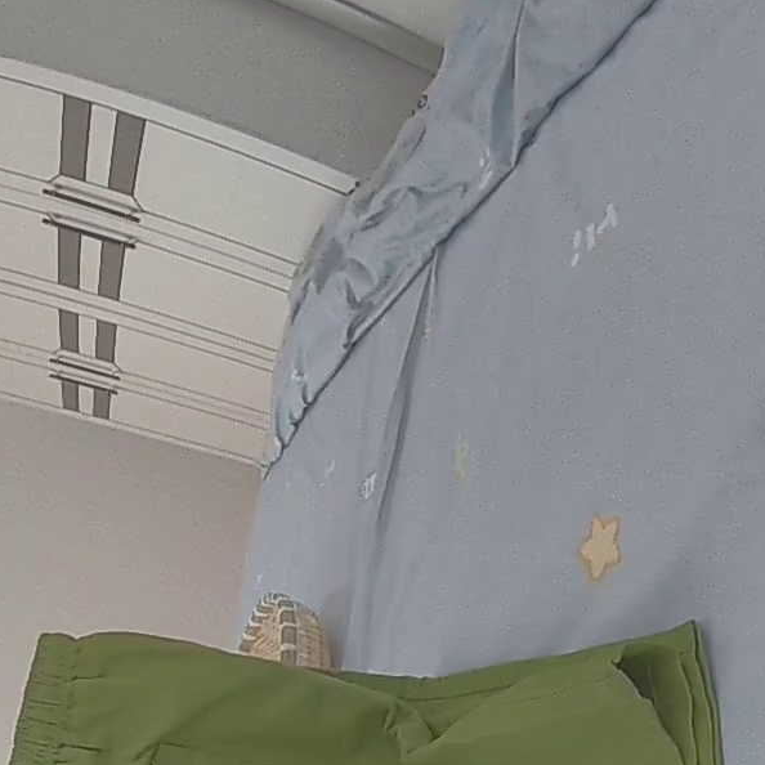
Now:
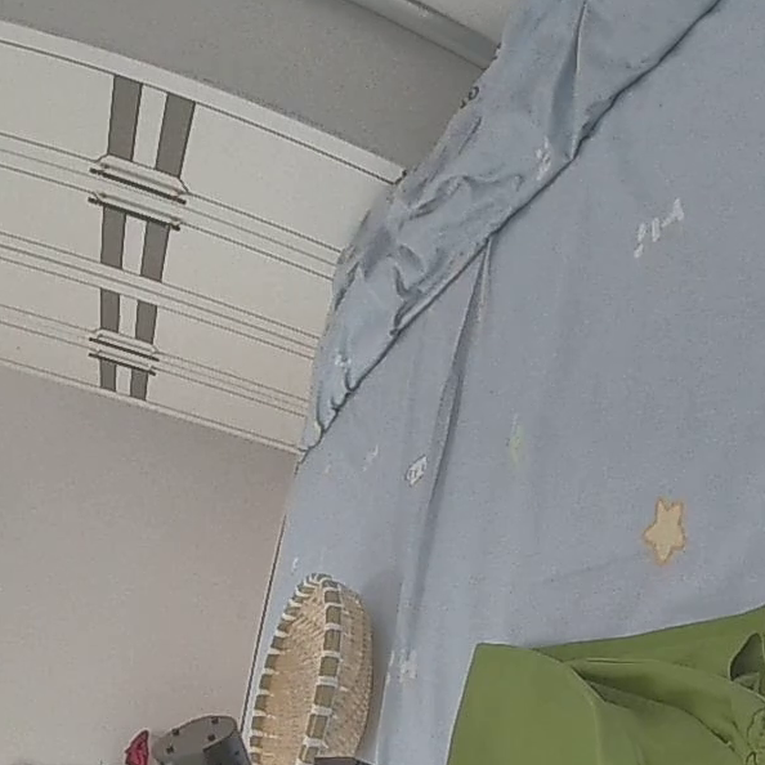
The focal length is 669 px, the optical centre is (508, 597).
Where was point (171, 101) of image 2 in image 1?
[122, 119]
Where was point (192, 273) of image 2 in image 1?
[149, 291]
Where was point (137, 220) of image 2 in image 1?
[92, 240]
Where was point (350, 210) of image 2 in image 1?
[305, 222]
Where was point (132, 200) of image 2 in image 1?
[86, 219]
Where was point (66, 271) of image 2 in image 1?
[24, 292]
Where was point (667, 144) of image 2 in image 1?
[603, 150]
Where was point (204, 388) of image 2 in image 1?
[166, 405]
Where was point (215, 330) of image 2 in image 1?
[175, 347]
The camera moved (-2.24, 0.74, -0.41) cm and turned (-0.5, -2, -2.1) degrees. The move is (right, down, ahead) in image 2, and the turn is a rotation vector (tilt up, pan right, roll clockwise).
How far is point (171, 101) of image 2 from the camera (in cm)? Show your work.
Same point in image 1: (122, 119)
Lens distortion: too large to triangulate
Estimated depth: about 109.3 cm
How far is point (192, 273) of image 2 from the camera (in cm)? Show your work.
Same point in image 1: (149, 291)
Lens distortion: too large to triangulate
Estimated depth: about 162.9 cm
